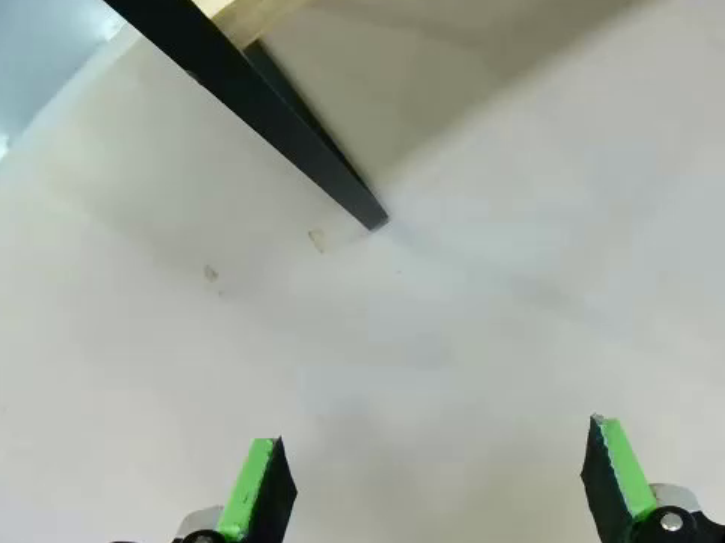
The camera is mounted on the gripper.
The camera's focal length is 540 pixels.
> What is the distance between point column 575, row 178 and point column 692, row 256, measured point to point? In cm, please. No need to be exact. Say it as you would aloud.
Seven centimetres
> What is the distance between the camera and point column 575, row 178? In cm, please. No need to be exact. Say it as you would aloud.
Twenty-three centimetres
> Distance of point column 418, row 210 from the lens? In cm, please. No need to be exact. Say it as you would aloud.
Twenty-five centimetres
